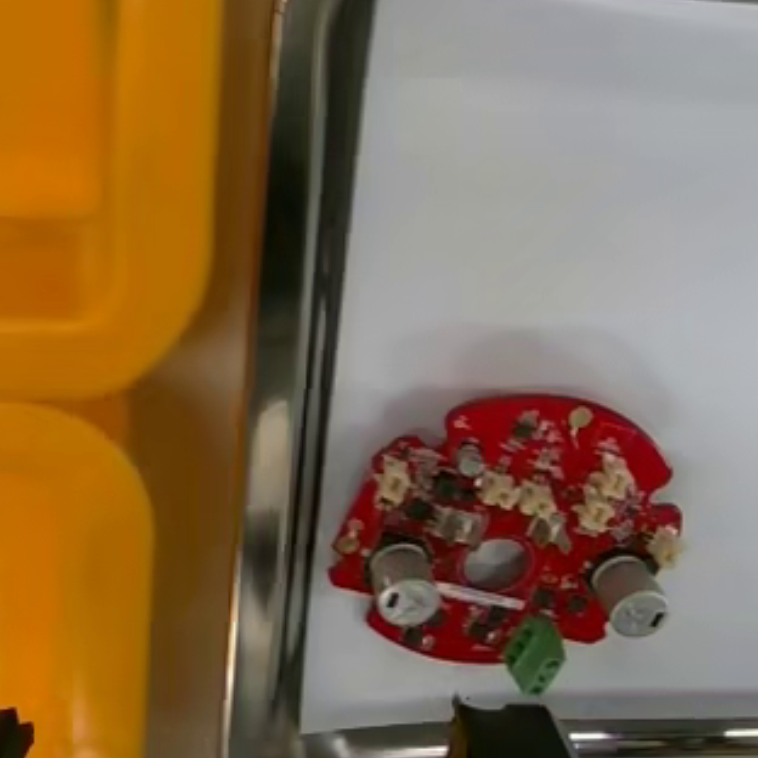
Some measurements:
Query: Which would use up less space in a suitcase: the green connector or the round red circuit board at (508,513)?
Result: The green connector
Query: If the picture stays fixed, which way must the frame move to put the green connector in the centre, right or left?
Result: Right
